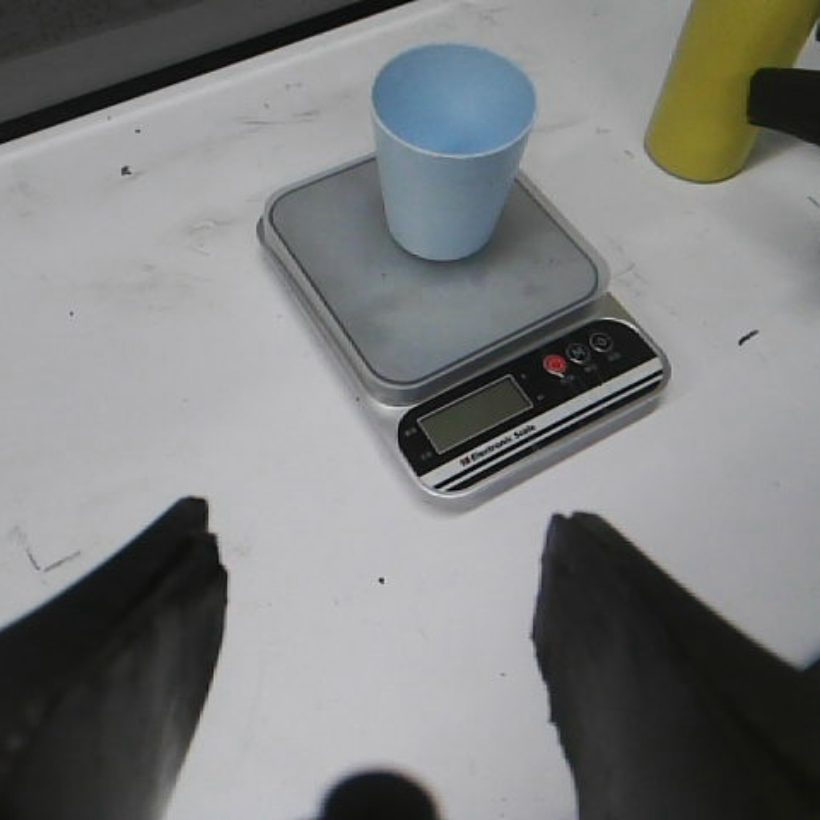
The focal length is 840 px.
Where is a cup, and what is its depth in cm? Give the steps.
Pixel: (453, 106)
Endpoints: (449, 42), (464, 257)
Size in the image = sqrt((464 - 449)^2 + (257 - 42)^2) = 216 px
Actual size ≈ 10.1 cm
Distance from the camera = focal length * actual size / size in the image = 840 * 10.1 / 216 = 39.3 cm
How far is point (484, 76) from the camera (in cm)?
39.7
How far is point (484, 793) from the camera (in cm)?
33.0
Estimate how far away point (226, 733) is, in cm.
33.9
